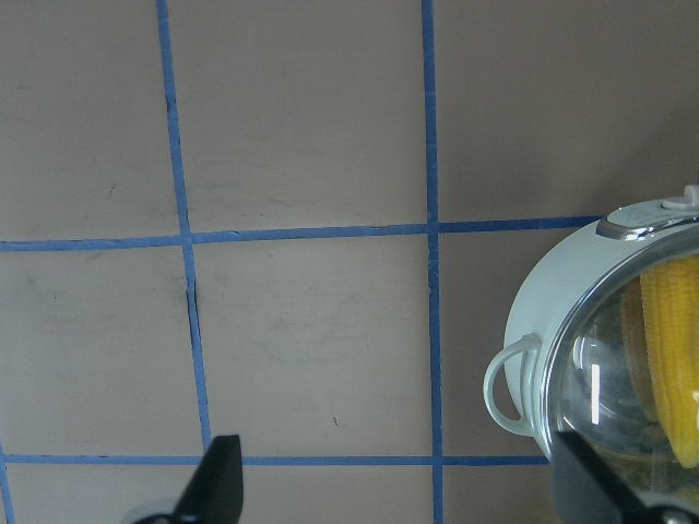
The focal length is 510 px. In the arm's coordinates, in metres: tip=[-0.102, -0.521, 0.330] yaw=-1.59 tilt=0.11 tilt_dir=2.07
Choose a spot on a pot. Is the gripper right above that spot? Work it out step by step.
Pot: at (534, 317)
Where the gripper would land: (397, 269)
Offset right in the picture ≈ 0.107 m
Offset up in the picture ≈ -0.022 m
Picture right, in the arm's axes = (cos(yaw), sin(yaw)) = (cos(-1.59), sin(-1.59)) = (-0.019, -1.000)
Picture up, in the arm's axes = (-sin(yaw), cos(yaw)) = (1.000, -0.019)
Move = offset right · picture right + offset up · picture up = 0.107 · (-0.019, -1.000) + (-0.022) · (1.000, -0.019) = (-0.024, -0.107) m
Target = tip + move = (-0.102, -0.521) + (-0.024, -0.107) = (-0.126, -0.628) m
Length of the move = √((-0.024)² + (-0.107)²) = 0.110 m
Lined up (within 0.02 m)? 0.110 ≥ 0.02, so no
